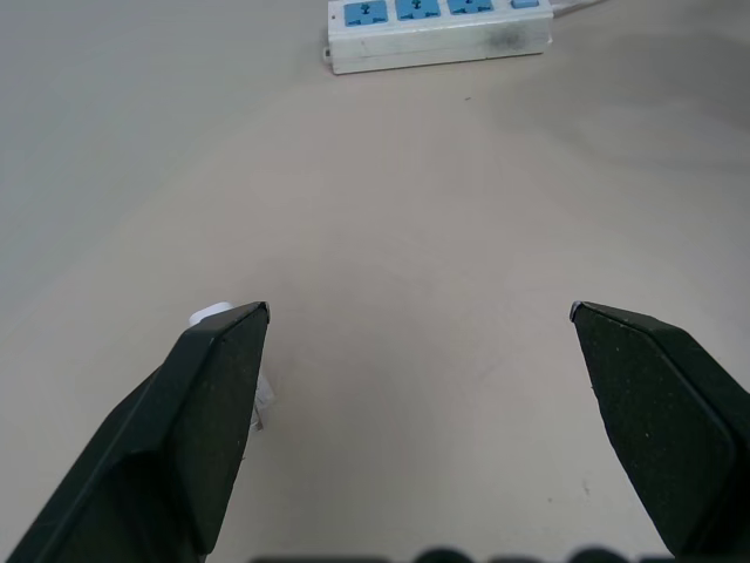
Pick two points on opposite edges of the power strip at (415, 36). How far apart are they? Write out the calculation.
Physical size ≈ 16.3 cm
Edges: (328, 36), (550, 36)
Size in the image = 550 - 328 = 222 px
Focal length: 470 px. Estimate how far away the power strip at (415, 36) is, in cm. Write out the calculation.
Distance = focal length × physical size / size in the image = 470 × 16.3 / 222 = 34.5 cm
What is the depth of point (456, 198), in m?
0.28
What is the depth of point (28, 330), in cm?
25.0
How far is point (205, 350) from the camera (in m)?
0.07
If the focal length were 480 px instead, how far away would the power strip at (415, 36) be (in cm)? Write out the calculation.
Distance = focal length × physical size / size in the image = 480 × 16.3 / 222 = 35.2 cm
